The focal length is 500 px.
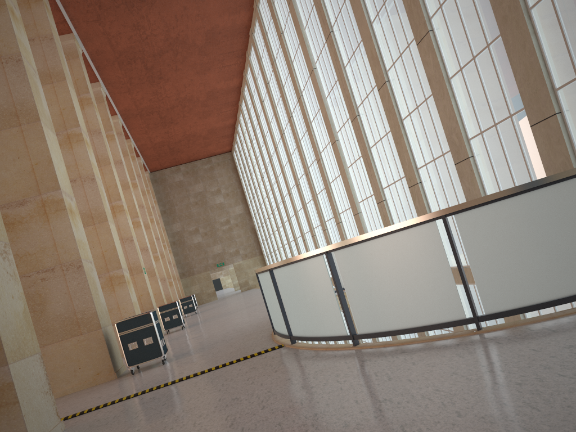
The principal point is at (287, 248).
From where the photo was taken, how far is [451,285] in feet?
23.0

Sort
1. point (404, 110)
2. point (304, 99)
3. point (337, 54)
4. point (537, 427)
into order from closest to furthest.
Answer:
point (537, 427) → point (404, 110) → point (337, 54) → point (304, 99)

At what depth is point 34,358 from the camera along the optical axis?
8.64 metres

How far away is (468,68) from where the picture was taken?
12.2 m

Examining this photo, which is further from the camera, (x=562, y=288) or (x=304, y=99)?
(x=304, y=99)

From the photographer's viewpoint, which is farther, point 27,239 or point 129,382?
point 27,239

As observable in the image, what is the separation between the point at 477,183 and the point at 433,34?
4.10 metres

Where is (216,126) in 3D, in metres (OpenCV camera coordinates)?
(-7.34, -12.56, 51.35)

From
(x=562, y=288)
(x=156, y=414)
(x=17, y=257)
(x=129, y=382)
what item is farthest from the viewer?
(x=17, y=257)

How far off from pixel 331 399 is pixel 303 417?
1.68 feet

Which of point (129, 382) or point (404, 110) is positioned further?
point (404, 110)

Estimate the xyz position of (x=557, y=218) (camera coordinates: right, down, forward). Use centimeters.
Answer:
(348, -39, 643)

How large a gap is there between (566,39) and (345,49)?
11.0 metres

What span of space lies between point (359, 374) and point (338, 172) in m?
18.5

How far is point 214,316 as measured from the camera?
29270 millimetres

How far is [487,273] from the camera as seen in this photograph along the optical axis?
6.76m

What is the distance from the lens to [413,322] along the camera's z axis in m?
7.45

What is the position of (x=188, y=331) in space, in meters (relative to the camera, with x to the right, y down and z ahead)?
(-4.68, 3.91, 23.44)

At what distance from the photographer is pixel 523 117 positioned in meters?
10.8

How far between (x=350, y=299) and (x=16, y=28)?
43.7ft

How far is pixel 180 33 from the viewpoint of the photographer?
30.9 meters

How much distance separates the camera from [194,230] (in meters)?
61.5

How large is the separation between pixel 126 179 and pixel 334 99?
58.3ft
